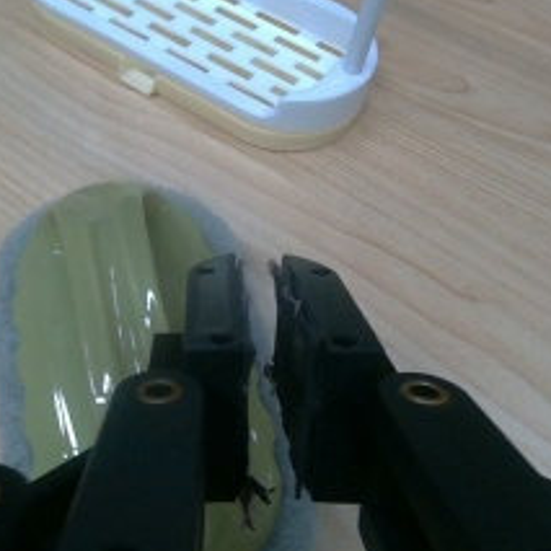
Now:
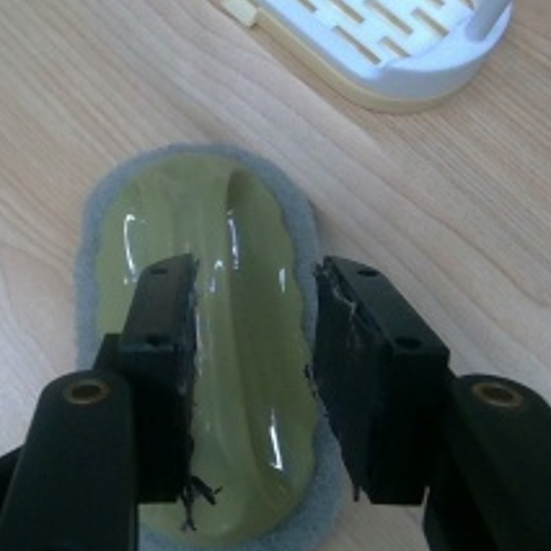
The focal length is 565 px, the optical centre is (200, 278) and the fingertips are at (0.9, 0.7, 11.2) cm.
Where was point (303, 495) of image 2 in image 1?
[276, 523]
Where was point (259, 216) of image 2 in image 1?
[180, 240]
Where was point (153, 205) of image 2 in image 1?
[71, 232]
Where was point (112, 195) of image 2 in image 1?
[26, 237]
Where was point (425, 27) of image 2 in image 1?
[308, 76]
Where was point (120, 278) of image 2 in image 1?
[40, 318]
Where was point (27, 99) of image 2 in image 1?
out of view
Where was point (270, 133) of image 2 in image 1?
[183, 181]
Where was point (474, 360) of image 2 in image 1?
[420, 359]
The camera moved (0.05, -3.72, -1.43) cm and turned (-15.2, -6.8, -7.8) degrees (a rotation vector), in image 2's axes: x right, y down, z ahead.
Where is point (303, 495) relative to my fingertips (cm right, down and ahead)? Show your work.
Match in image 1: (276, 523)
Lens distortion: small
Corrected for the turn = (276, 523) rotated by (15.2, 6.8, 7.8) degrees = (315, 375)
Parallax in y = 375 - 495 = -120 px
Pixels from centre = 375 - 278 = 97 px
Depth = (focal length * move down - pixels from centre * move ahead) / parallax = (565 * (-3.72) - 97 * (-1.43)) / (-120) = (-2101.8 - (-138.71)) / (-120) = -1963.09 / (-120) = 16.4 cm
Right of the camera = (x - centre x) * depth / focal length = (303 - 200) * 16.4 / 565 = 3.0 cm
Down from the camera = (y - centre y) * depth / focal length = (495 - 278) * 16.4 / 565 = 6.3 cm
Offset = (right, down, depth) - fingertips = (3.0, 6.3, 16.4) - (0.9, 0.7, 11.2) = (2.1, 5.6, 5.2) cm
Would closing now pinch that exact spot? no
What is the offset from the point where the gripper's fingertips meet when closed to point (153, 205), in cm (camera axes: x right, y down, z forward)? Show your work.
Match in image 1: (71, 232)
Lens distortion: small
Corrected for the turn = (71, 232) rotated by (15.2, 6.8, 7.8) degrees = (153, 63)
Parallax in y = 63 - 205 = -142 px
Pixels from centre = 63 - 278 = -215 px
Depth = (focal length * move down - pixels from centre * move ahead) / parallax = (565 * (-3.72) - (-215) * (-1.43)) / (-142) = (-2101.8 - 307.45) / (-142) = -2409.25 / (-142) = 17.0 cm
Right of the camera = (x - centre x) * depth / focal length = (153 - 200) * 17.0 / 565 = -1.4 cm
Down from the camera = (y - centre y) * depth / focal length = (205 - 278) * 17.0 / 565 = -2.2 cm
Offset = (right, down, depth) - fingertips = (-1.4, -2.2, 17.0) - (0.9, 0.7, 11.2) = (-2.3, -2.9, 5.8) cm
Would closing now pinch that exact spot? no
